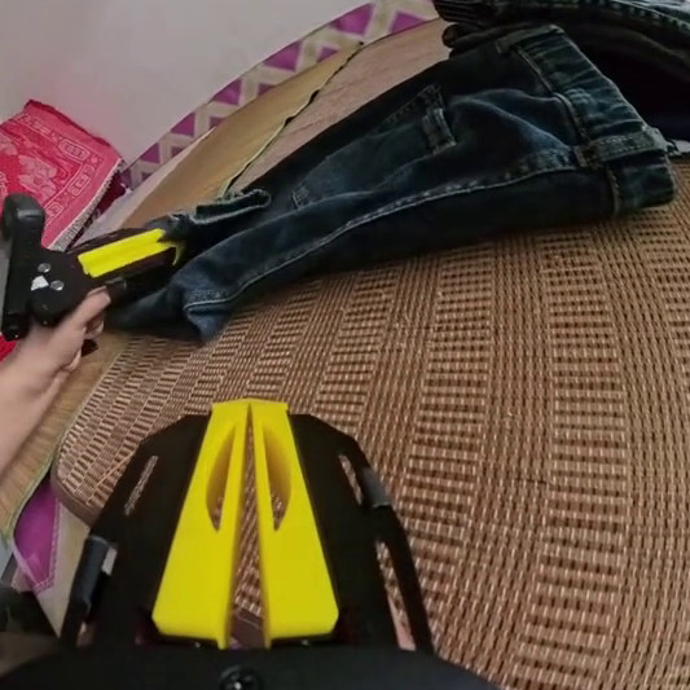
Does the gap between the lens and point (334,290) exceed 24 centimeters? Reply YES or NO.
YES.
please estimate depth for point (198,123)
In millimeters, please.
2437 millimeters.
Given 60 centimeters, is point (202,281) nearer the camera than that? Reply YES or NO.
YES.
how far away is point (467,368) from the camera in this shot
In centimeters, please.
27.2 centimeters.
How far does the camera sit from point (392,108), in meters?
0.497 meters.
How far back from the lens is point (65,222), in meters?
2.433 meters.
